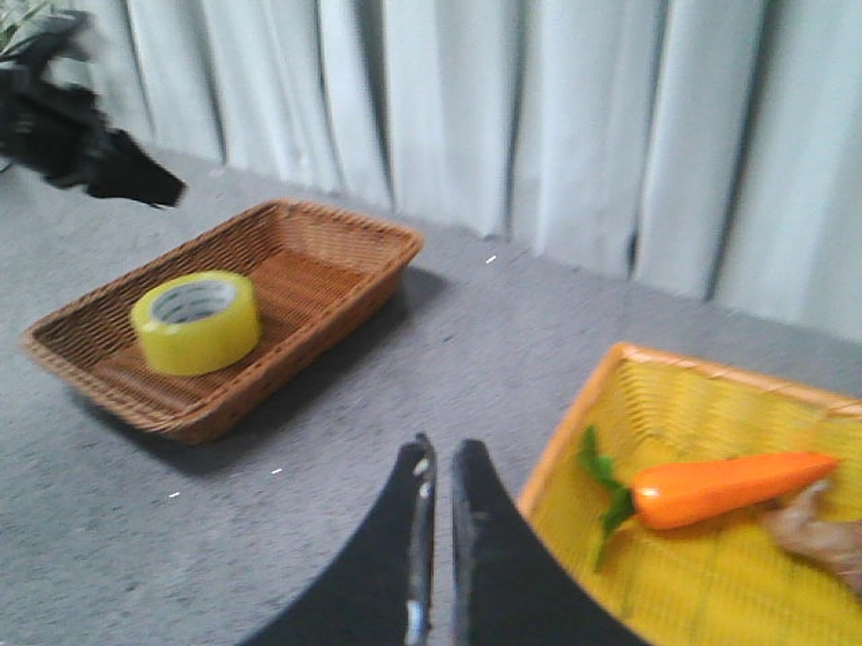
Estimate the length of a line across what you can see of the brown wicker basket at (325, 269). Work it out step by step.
Real size ≈ 33.6 cm
Edge pixels: (89, 398), (412, 230)
Size in pixels = √((412 - 89)² + (398 - 230)²) = 364 px
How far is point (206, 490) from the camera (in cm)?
51.4
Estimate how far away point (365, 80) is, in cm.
78.9
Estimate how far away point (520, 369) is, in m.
0.610
